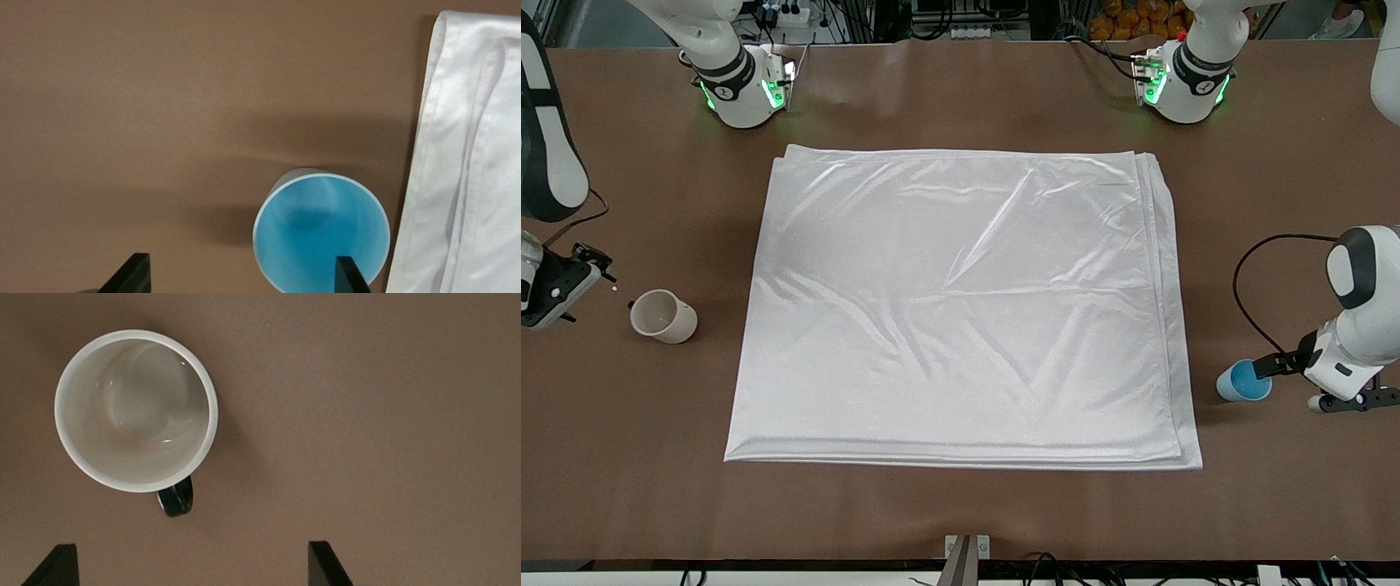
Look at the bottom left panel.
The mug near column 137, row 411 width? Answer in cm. 10.0 cm
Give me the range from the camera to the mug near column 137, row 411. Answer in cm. 31.4 cm
